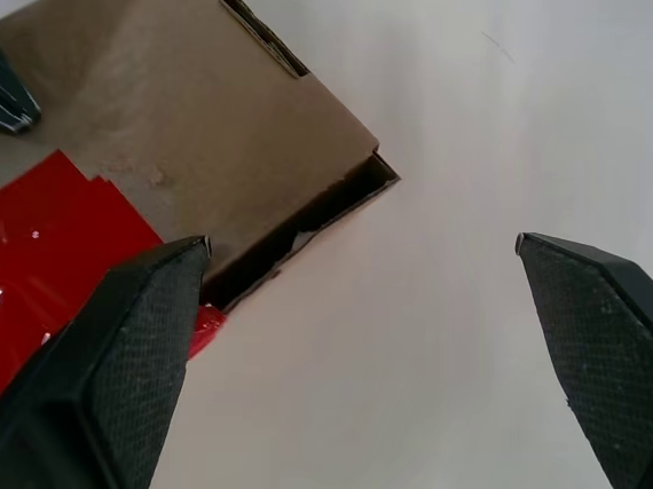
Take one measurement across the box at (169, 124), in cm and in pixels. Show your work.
True size: about 5.9 cm
Edge pixels: (112, 180), (269, 29)
Size in the image = sqrt((269 - 112)^2 + (180 - 29)^2) = 218 px
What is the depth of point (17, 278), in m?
0.092
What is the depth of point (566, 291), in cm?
8.2
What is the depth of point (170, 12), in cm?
11.9
